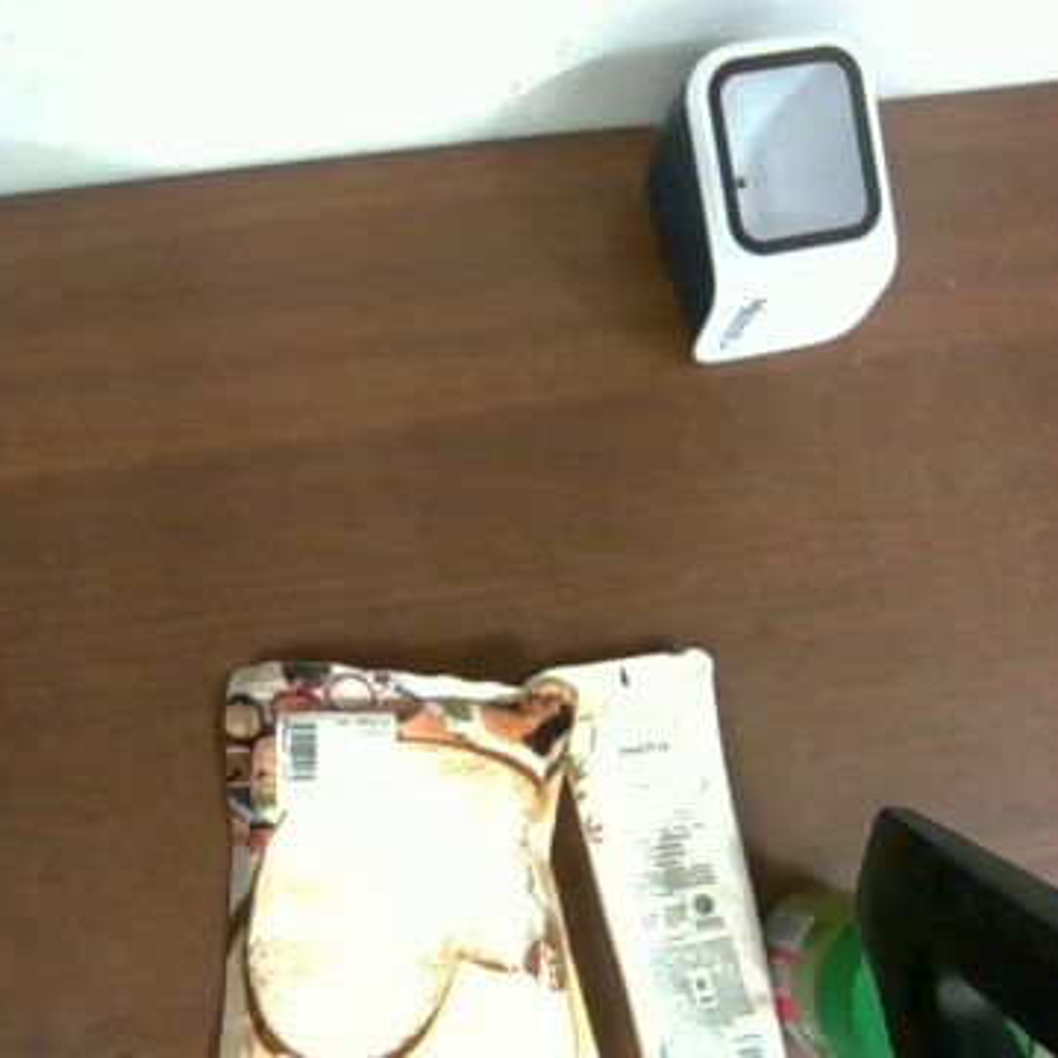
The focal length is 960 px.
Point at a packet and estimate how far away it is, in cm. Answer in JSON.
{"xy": [395, 765], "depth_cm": 39.3}
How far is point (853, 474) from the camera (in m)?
0.466
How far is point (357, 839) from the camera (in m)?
0.387
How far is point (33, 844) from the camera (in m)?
0.397
